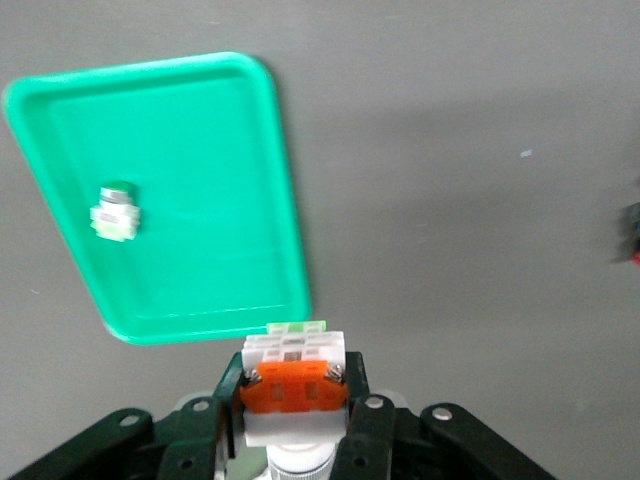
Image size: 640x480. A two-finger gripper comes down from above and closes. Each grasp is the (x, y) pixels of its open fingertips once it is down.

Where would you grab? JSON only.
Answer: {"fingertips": [[93, 201], [147, 211]]}

